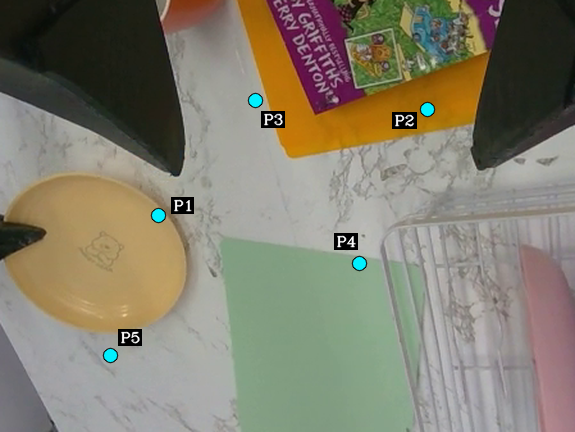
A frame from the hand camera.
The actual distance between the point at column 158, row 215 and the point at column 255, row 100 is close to 17.4 cm.
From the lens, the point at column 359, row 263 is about 48.8 cm away.
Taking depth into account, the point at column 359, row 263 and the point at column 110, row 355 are 39.9 cm apart.
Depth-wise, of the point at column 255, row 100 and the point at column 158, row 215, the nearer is the point at column 255, row 100.
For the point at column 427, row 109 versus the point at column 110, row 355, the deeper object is the point at column 110, row 355.
